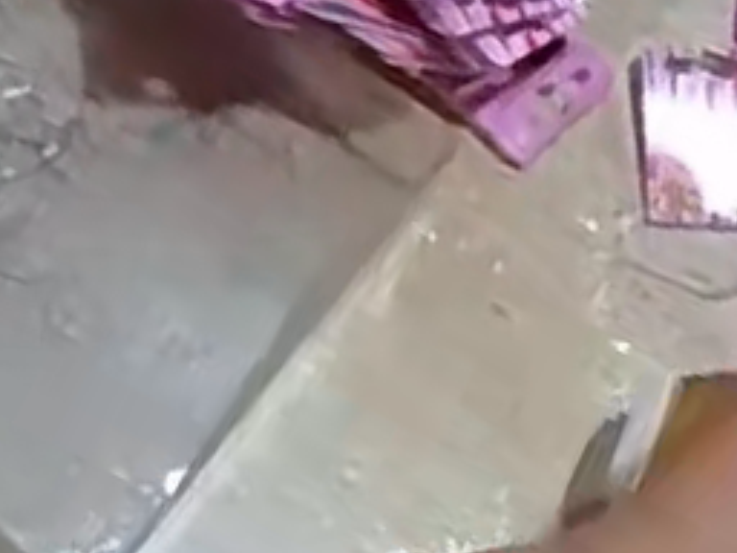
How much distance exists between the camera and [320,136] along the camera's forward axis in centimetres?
50.5

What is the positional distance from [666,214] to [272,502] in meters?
0.15

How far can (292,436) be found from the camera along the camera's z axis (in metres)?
0.47

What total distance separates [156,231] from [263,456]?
3.04 inches

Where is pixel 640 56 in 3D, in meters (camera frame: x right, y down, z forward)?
(0.085, -0.069, 0.517)

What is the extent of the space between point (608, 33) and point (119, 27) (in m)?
0.16

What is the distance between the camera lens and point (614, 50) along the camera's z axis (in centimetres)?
51.9

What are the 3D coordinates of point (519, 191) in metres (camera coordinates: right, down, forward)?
(0.046, -0.026, 0.503)

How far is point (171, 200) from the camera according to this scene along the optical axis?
0.49 m

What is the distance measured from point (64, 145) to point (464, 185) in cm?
12.4

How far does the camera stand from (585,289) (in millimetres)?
492

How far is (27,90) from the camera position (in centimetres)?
49.8

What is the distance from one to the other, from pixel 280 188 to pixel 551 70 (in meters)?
0.09

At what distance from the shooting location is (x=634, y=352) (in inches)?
19.03

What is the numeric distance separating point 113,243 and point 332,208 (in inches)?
2.67

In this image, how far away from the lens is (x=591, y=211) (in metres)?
0.50

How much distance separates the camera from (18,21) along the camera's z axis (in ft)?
1.67

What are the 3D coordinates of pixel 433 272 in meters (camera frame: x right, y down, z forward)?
(0.019, -0.002, 0.493)
